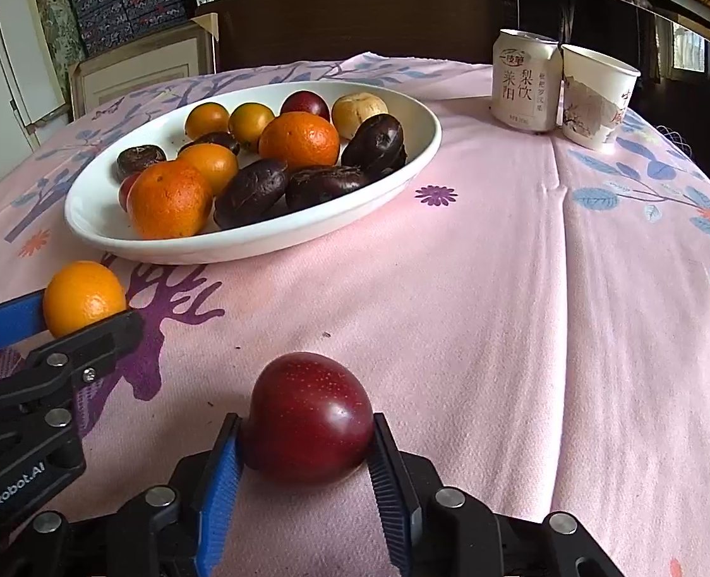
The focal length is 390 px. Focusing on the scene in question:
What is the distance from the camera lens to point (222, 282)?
0.182 meters

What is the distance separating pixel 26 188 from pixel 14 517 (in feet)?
1.452

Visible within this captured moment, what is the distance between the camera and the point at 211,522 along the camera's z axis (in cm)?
6.6

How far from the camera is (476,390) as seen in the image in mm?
135

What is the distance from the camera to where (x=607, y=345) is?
5.62 inches

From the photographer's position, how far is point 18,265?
215mm

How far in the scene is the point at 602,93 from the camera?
242mm

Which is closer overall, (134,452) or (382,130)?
(134,452)

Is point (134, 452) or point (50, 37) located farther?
point (50, 37)

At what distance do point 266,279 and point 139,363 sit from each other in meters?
0.071

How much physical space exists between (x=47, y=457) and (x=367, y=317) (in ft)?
0.425

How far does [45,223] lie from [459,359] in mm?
334

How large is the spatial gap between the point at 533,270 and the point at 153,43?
51.95 inches

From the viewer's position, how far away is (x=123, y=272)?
7.72 inches

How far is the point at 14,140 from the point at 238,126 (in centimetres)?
134.7

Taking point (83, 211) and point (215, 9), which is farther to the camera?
point (215, 9)

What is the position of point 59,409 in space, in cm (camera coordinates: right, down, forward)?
(-7.4, 2.9, 7.3)

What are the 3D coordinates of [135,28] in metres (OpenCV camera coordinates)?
(-0.749, -0.983, 1.019)

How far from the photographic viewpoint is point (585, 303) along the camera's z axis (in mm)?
160

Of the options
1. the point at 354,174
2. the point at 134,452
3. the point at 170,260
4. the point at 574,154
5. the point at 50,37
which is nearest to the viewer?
the point at 134,452

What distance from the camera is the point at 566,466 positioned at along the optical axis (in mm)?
109

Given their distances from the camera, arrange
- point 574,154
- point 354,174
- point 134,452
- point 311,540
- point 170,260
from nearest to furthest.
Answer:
1. point 311,540
2. point 134,452
3. point 170,260
4. point 354,174
5. point 574,154

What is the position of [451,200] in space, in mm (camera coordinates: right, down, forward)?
(59, -53, 225)
